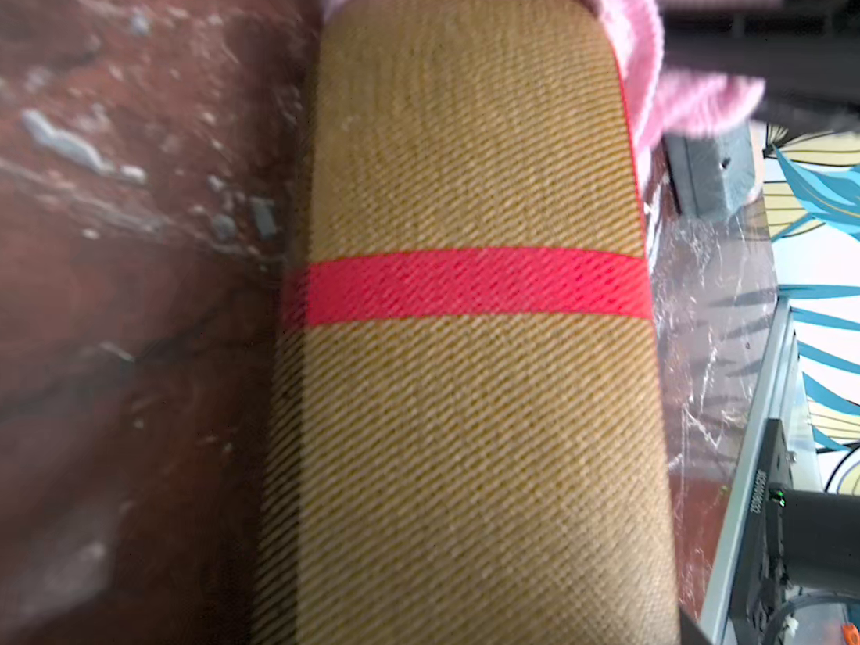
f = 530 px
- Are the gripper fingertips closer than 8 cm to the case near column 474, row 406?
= yes
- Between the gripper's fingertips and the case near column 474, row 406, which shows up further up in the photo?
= the case near column 474, row 406
